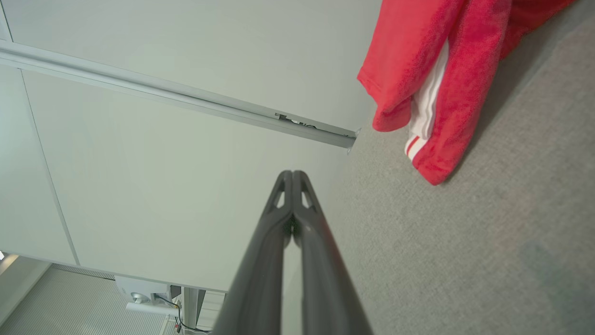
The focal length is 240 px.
1. What's the depth to the garment at (450, 76), in meters?
About 0.163 metres
2. In this photo, does the surface at (152, 105) lie less than 0.31 metres from the point the shot was taken from?
No
3. Can you see whether the surface at (363, 187) or the surface at (344, 74) is farther from the camera?
The surface at (344, 74)
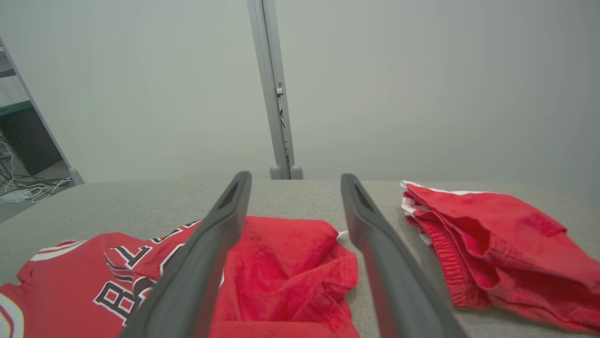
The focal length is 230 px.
4. What's the depth to the surface at (107, 323), in meters?
About 0.206 metres
5. In this photo, does the shorts at (492, 244) lie less than 0.1 metres from the point the shot was taken from?
No
6. Can you see whether the bunched hem at (281, 263) or the surface at (503, 274) is farther from the camera?
The bunched hem at (281, 263)
